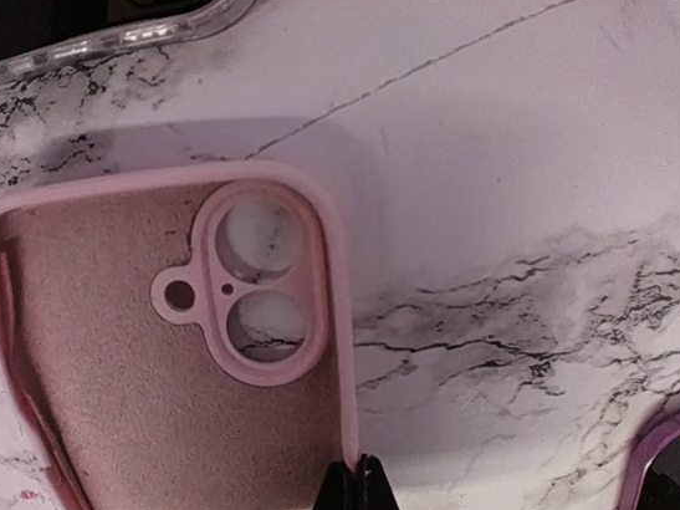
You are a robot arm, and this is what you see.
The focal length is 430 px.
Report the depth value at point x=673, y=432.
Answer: 9 centimetres
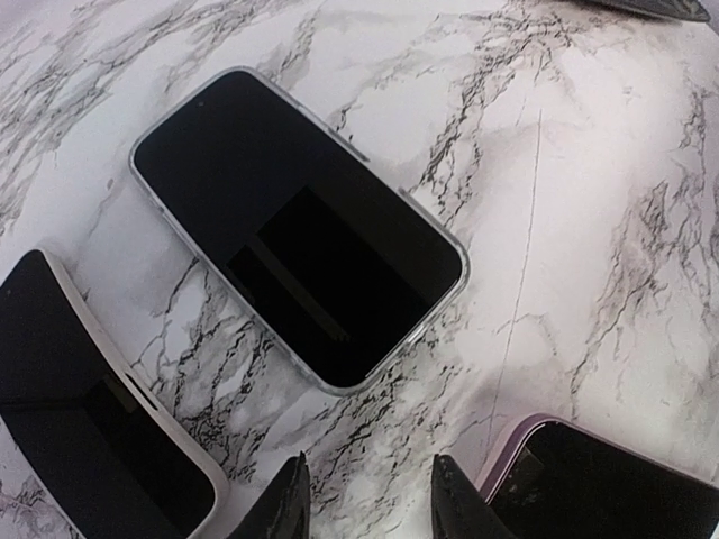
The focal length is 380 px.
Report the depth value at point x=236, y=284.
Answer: 13 centimetres
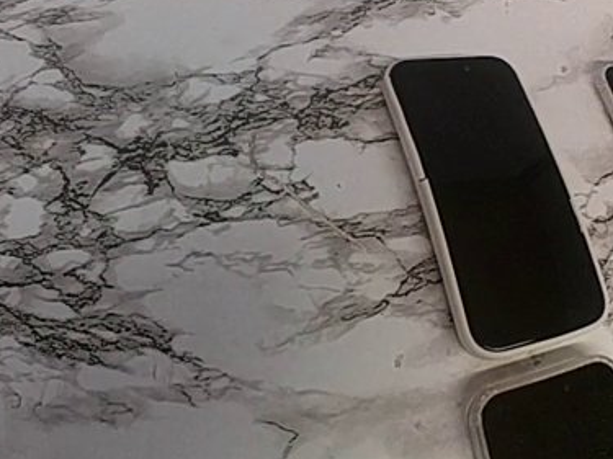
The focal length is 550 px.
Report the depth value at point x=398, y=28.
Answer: 29 centimetres
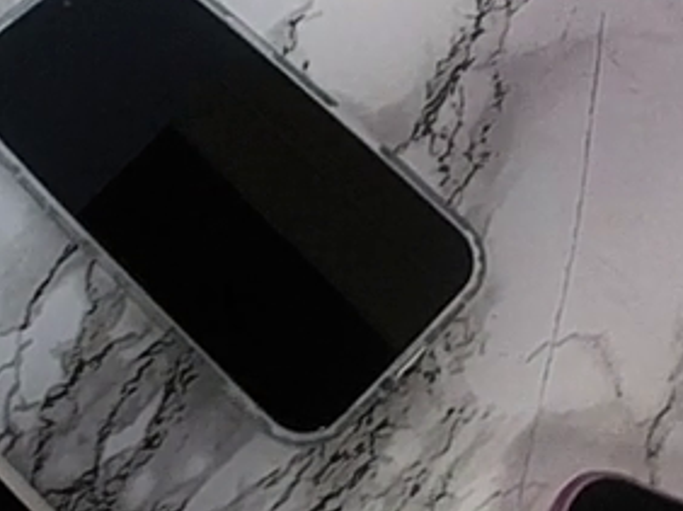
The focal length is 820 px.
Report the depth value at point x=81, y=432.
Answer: 20 centimetres
